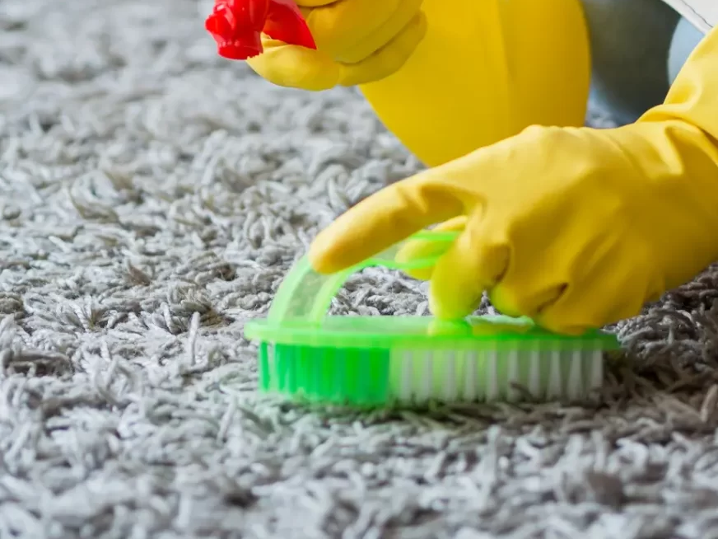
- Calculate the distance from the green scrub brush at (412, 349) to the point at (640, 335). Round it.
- Close to 11 cm.
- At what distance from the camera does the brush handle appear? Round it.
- About 74 cm from the camera.
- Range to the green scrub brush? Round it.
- It's about 71 cm away.
